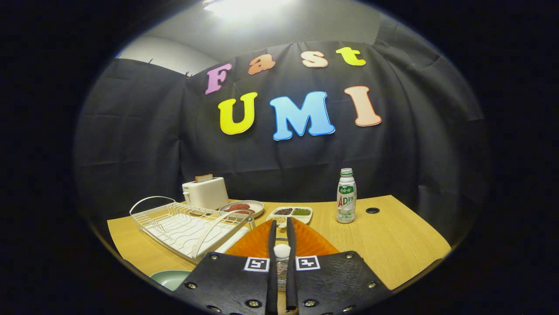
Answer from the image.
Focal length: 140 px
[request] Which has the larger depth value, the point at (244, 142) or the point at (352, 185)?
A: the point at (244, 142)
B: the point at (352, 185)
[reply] A
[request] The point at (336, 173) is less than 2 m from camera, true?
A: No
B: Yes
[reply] B
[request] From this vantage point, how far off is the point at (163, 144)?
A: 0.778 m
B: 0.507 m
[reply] A
